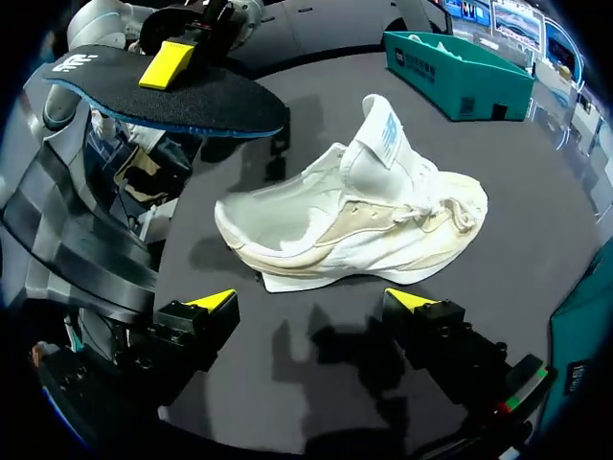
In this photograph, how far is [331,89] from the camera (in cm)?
47.4

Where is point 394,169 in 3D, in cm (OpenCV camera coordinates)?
(5.3, -3.3, 11.9)

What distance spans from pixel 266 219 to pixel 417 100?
44.2cm

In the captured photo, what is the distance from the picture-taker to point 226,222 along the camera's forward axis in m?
0.151

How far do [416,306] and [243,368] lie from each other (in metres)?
0.215

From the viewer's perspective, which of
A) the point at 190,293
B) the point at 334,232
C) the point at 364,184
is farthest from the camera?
the point at 190,293

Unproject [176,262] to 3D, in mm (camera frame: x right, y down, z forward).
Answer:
(-235, 73, 295)

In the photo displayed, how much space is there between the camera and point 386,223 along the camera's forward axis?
0.467 ft

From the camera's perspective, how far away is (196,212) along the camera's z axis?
0.345m

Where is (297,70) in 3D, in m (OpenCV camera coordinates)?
(-0.056, -0.608, 0.661)

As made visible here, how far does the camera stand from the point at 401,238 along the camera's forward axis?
0.515 ft

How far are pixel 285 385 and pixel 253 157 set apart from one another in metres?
0.385

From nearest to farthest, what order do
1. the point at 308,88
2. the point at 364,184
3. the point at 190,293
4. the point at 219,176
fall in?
1. the point at 364,184
2. the point at 190,293
3. the point at 219,176
4. the point at 308,88

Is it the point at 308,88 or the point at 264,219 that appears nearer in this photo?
the point at 264,219

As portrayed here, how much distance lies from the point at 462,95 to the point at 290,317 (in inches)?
18.42

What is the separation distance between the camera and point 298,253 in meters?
0.155

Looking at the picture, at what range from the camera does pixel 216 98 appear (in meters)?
0.099

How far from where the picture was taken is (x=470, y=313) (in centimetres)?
15.4

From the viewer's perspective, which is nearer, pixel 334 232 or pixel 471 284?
pixel 334 232

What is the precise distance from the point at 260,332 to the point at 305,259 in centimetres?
12.5

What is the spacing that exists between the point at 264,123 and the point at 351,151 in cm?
5.7

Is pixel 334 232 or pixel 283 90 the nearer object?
pixel 334 232

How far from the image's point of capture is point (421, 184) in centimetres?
14.2
